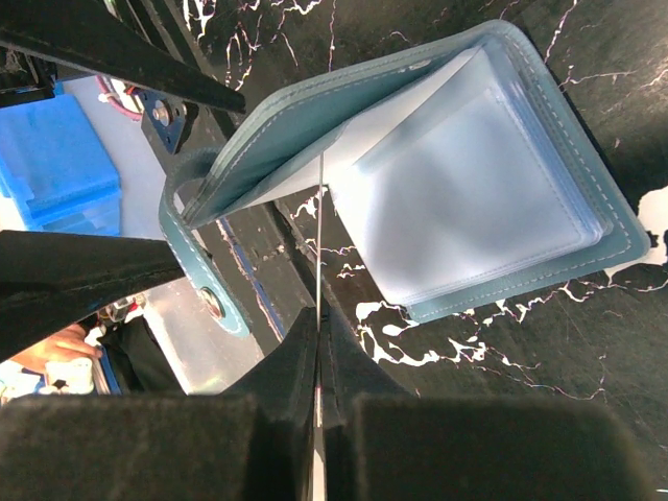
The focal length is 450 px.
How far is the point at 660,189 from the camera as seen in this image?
0.120 metres

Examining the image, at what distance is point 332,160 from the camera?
0.512 ft

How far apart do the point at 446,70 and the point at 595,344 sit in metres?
0.103

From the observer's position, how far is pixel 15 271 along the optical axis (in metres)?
0.111

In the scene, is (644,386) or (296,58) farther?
(296,58)

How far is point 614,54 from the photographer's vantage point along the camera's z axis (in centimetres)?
11.6

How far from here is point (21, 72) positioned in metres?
0.276

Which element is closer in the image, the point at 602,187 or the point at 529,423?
the point at 529,423

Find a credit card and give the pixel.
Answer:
[319, 240]

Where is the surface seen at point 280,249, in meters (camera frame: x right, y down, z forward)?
(-0.036, 0.000, 0.304)

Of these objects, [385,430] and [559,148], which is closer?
[385,430]

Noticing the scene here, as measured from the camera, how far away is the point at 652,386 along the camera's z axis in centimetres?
14.3

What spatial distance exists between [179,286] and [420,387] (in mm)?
368

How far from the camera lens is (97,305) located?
0.400 feet

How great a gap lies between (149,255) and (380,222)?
8.9cm

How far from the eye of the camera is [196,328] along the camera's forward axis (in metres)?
0.540

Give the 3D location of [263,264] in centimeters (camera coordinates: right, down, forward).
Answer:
(-5.1, 1.0, 32.9)

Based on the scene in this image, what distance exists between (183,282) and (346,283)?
0.313 m

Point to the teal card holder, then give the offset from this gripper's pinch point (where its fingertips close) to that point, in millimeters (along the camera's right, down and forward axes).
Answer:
(498,157), offset (54, -48, -13)
